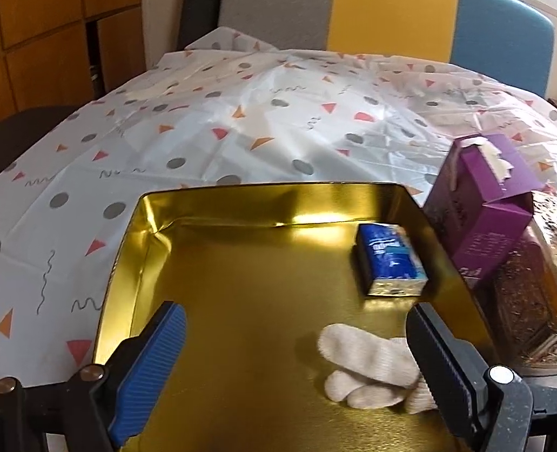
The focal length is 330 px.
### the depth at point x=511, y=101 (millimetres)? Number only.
620

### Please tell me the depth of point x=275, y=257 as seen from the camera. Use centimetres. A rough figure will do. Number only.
32

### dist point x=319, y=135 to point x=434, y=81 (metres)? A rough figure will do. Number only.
0.50

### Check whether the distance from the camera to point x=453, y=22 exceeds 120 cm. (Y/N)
N

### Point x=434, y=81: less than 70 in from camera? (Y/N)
Y

